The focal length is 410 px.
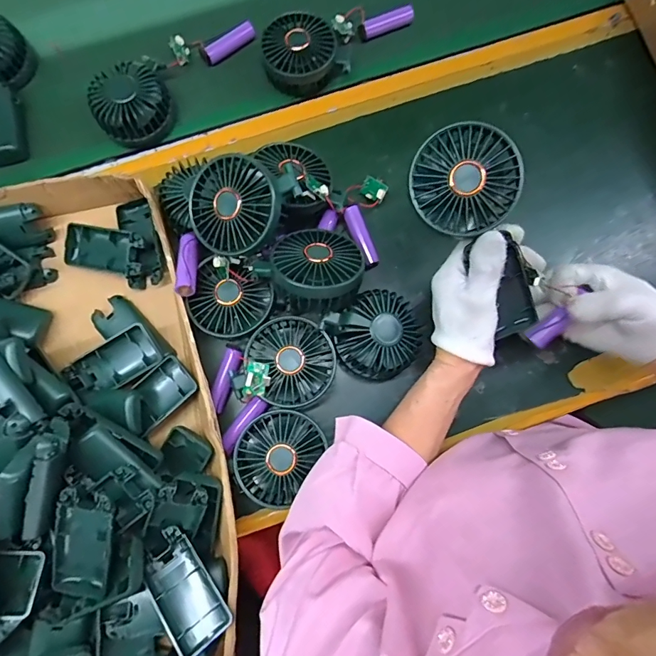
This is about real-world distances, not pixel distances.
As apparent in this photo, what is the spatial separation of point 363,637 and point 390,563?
6.6cm

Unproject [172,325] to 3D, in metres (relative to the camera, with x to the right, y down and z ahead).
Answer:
(-0.166, -0.003, 0.437)

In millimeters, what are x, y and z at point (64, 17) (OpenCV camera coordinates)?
(-344, -405, 533)

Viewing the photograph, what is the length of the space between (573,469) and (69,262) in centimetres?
50.3

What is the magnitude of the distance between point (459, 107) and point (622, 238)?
0.823ft

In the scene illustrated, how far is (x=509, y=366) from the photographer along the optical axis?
0.430m

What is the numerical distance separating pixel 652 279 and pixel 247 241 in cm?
46.1

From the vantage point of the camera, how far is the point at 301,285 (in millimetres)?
351

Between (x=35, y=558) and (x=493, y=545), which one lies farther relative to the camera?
(x=35, y=558)

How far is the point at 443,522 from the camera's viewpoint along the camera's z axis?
11.31 inches

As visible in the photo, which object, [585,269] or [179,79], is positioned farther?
[179,79]

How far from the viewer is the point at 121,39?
1.748 feet

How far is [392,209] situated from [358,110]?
139mm

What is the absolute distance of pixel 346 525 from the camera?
1.022ft

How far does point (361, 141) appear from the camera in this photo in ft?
1.670

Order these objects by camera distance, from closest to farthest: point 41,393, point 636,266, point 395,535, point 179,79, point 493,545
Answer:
1. point 493,545
2. point 395,535
3. point 41,393
4. point 636,266
5. point 179,79

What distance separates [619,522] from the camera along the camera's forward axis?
0.254 meters

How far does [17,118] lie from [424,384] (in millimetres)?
548

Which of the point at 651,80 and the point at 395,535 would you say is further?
the point at 651,80

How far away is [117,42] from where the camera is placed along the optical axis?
532 mm

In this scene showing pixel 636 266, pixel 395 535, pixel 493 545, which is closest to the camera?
pixel 493 545

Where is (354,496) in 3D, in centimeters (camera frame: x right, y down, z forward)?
(2.1, 13.1, 31.7)

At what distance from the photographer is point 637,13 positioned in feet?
1.629
